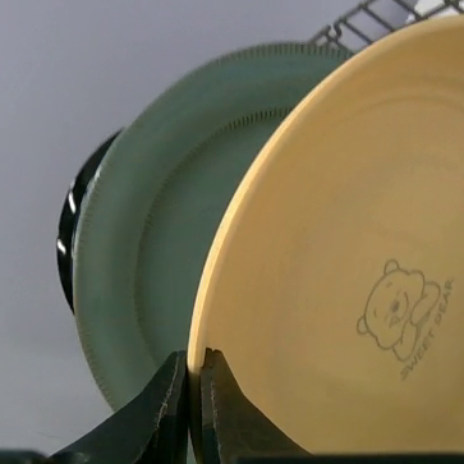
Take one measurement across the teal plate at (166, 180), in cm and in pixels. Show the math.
True size ≈ 15.9 cm
Edge pixels: (86, 357), (260, 46)
Size in the image = √((260 - 86)² + (357 - 46)²) = 356 px
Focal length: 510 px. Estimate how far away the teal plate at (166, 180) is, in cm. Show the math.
Distance from the camera = focal length × true size / size in the image = 510 × 15.9 / 356 = 22.8 cm
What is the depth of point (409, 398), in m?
0.197
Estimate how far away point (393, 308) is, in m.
0.183
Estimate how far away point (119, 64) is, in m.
0.499
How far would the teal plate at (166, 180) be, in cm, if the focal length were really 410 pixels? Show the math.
Distance from the camera = focal length × true size / size in the image = 410 × 15.9 / 356 = 18.3 cm
